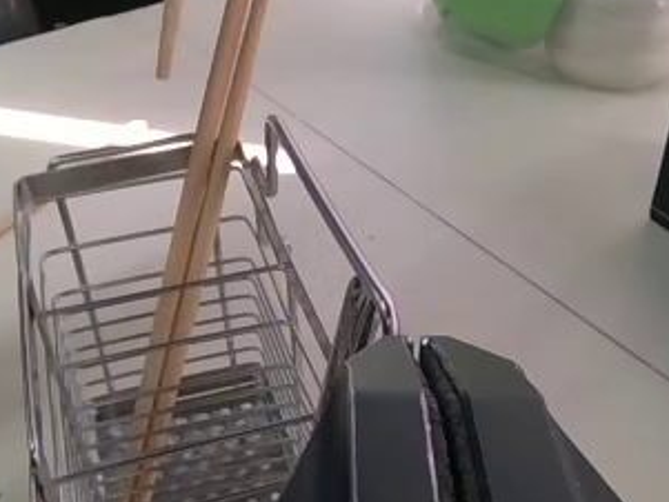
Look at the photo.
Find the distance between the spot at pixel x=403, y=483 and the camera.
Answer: roughly 0.066 meters
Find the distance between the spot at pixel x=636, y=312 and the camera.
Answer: roughly 0.470 meters
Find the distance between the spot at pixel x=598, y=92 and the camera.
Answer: roughly 0.673 meters
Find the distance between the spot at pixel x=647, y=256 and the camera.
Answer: roughly 0.507 meters
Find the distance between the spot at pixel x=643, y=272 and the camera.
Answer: roughly 0.496 meters
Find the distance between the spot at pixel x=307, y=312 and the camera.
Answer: roughly 0.268 meters
